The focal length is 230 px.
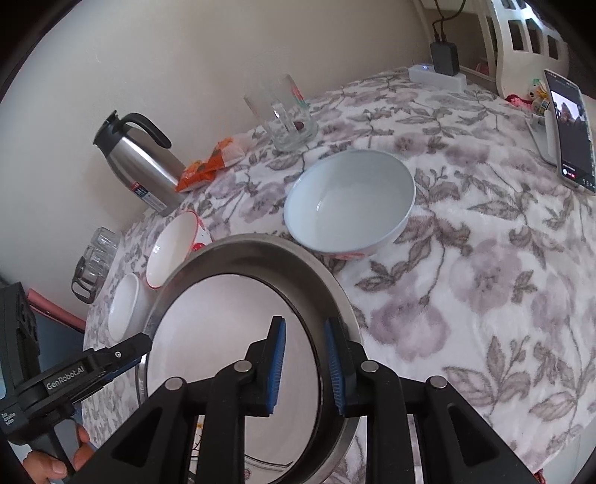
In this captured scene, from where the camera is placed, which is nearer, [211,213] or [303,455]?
[303,455]

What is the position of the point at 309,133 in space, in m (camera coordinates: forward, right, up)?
(0.324, 0.012, 0.206)

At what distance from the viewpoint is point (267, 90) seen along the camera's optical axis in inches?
10.23

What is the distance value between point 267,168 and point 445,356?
13.37 inches

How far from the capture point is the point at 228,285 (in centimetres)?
18.6

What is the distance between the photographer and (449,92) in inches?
10.22

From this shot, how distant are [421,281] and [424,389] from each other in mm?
122

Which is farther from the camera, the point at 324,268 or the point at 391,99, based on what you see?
the point at 391,99

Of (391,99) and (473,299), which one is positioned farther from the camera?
(391,99)

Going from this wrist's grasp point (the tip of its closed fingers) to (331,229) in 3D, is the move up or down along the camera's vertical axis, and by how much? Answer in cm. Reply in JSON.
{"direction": "up", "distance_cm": 6.7}

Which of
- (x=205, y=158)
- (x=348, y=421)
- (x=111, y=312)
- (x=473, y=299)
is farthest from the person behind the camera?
(x=205, y=158)

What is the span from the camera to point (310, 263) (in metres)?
0.158

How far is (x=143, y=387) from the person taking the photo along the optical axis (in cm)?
16.7

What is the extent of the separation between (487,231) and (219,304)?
0.250 metres

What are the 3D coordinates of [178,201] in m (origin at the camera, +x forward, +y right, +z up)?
(0.446, -0.275, 0.136)

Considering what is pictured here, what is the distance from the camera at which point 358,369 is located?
0.256 feet

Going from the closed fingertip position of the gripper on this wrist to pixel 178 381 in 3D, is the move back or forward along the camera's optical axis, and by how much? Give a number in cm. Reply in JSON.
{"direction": "back", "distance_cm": 6.3}

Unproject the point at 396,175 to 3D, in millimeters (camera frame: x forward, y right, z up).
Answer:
(176, 82, 76)

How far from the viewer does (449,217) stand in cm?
18.0

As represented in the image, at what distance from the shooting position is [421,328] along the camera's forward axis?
6.13 inches

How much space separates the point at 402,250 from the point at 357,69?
0.503 meters

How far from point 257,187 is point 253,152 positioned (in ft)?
0.378

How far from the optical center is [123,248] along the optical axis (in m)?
0.550

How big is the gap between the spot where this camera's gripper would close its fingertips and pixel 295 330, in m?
0.018

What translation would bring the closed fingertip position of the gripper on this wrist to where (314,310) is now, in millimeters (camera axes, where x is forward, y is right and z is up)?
(16, 7, 6)

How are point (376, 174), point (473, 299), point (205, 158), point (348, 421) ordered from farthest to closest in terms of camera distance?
point (205, 158) > point (376, 174) > point (473, 299) > point (348, 421)

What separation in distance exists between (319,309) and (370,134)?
0.269 m
